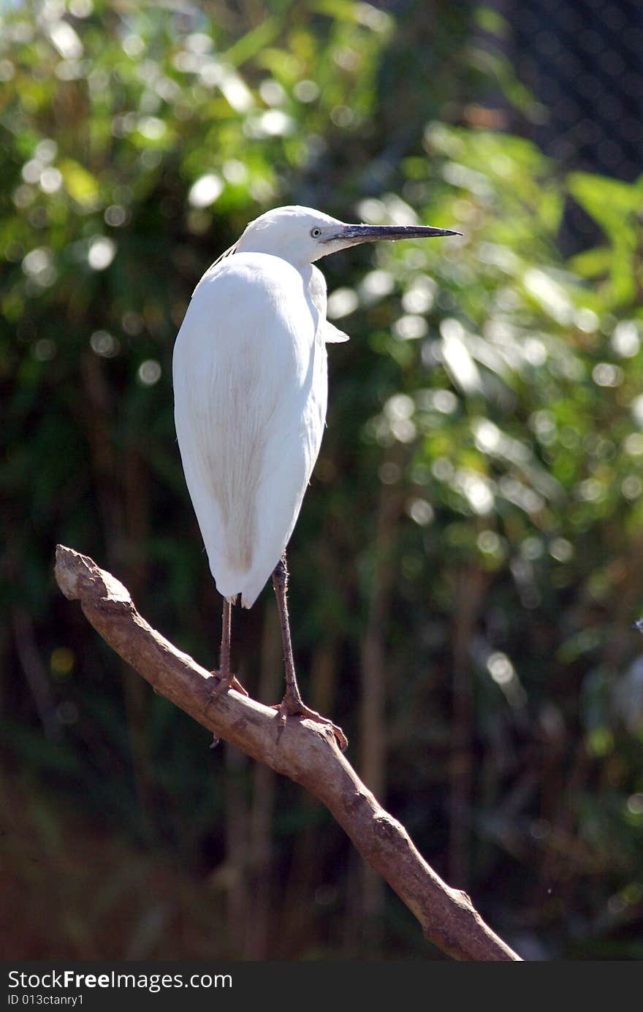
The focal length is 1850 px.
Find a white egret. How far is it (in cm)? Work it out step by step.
Position in the image: (259, 401)
Edges: (226, 688), (278, 210)
Size in the image = √((278 − 226)² + (688 − 210)²) = 481 px
Real size ≈ 36.0 cm
Depth = focal length × real size / size in the image = 1850 × 36.0 / 481 = 138.5 cm
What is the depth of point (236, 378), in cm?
137.5
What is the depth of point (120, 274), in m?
1.929
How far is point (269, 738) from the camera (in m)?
1.324
